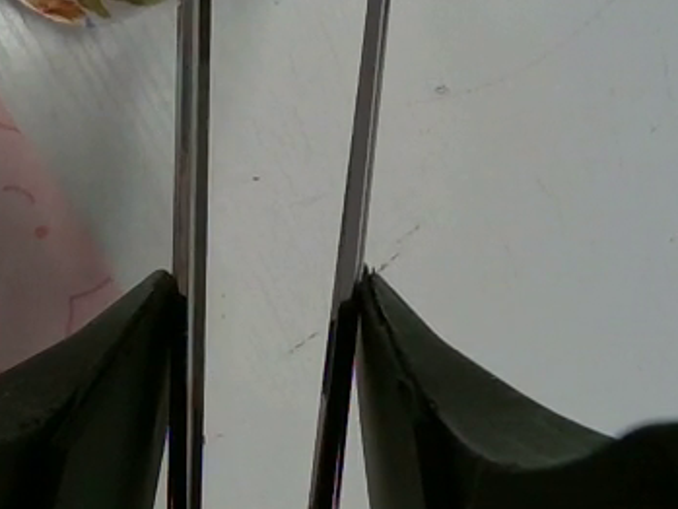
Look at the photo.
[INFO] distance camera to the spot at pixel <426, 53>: 10.2 inches
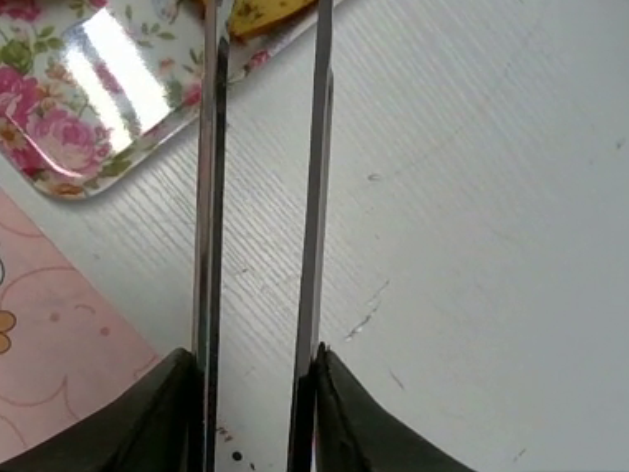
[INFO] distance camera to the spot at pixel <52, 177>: 10.7 inches
